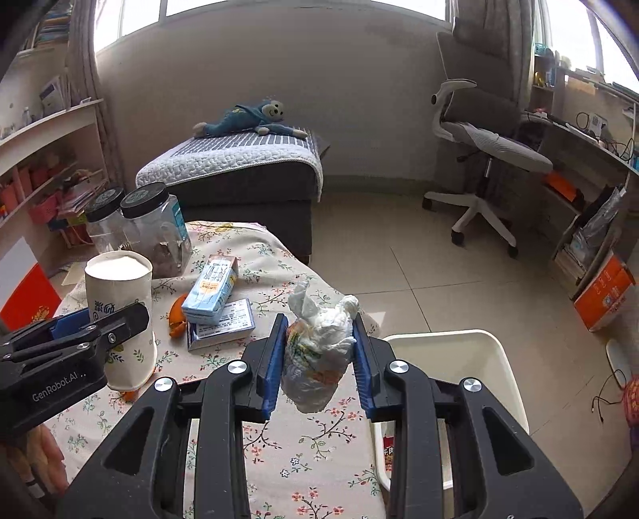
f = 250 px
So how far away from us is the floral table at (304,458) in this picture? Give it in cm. 19.8 centimetres, roughly.
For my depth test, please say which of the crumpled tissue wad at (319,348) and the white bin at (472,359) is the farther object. I think the white bin.
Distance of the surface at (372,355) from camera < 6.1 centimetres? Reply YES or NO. NO
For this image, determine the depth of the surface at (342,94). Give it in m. That's 1.003 metres.
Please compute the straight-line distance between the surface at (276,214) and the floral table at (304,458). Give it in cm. The distance is about 60.8 centimetres.
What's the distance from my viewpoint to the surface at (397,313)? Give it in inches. About 27.1 inches.
